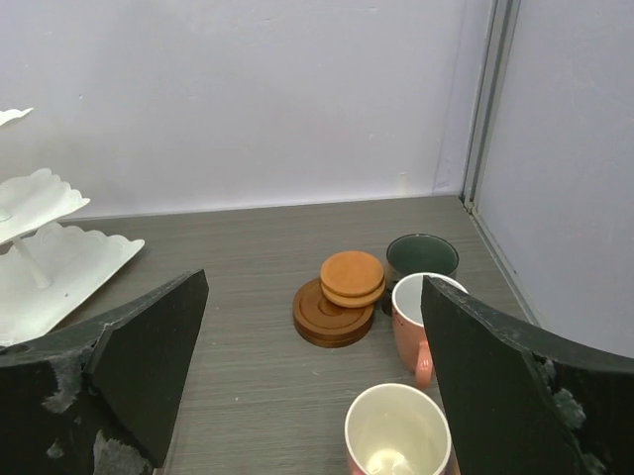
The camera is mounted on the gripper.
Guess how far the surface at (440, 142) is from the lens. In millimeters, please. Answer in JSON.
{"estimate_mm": 739}
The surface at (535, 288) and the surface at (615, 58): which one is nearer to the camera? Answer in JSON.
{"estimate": "surface at (615, 58)"}
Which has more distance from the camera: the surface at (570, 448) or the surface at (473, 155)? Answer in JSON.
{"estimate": "surface at (473, 155)"}
